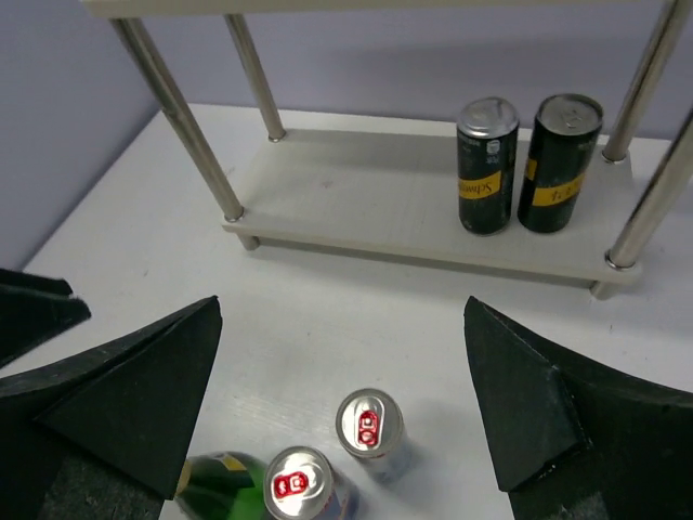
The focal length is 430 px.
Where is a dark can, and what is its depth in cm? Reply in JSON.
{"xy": [569, 119], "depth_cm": 36.5}
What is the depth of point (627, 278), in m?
0.434
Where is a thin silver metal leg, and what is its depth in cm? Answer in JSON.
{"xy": [236, 24], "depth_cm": 50.0}
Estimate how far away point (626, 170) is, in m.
0.505
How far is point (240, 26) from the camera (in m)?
0.505
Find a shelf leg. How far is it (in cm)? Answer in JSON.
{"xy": [135, 38], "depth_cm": 36.9}
